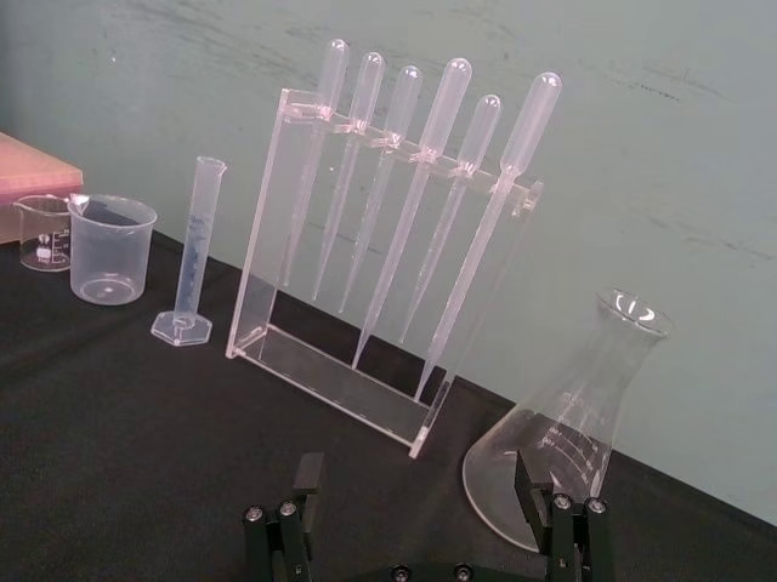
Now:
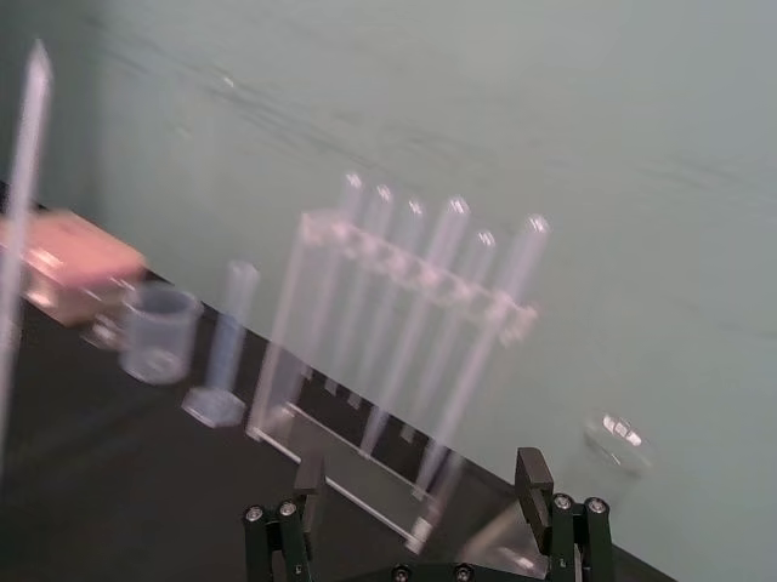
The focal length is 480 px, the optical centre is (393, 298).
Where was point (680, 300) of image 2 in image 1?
[652, 214]
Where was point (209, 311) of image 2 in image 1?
[160, 236]
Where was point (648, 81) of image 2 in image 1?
out of view
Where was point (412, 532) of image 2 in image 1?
[410, 440]
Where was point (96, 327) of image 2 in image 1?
[36, 250]
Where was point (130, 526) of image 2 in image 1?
[101, 446]
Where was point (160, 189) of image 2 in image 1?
[93, 127]
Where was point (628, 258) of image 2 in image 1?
[601, 175]
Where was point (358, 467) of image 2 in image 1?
[347, 381]
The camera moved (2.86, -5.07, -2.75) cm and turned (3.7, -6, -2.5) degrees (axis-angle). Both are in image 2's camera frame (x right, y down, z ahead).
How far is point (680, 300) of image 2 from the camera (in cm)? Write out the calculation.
Match in image 1: (652, 214)
Lens distortion: small
Corrected for the turn = (652, 214) rotated by (-3.7, 6, 2.5) degrees = (721, 254)
Parallax in y = 254 − 300 = -46 px
Pixels from centre = 254 − 298 = -44 px
Depth = (focal length × move down − pixels from centre × move ahead) ÷ parallax = (480 × (-5.07) − (-44) × (-2.75)) ÷ (-46) = (-2433.6 − 121) ÷ (-46) = -2554.6 ÷ (-46) = 55.5 cm
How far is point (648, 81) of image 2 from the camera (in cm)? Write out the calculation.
Match in image 1: out of view, so can't triangulate
Estimated depth ≈ 51.8 cm
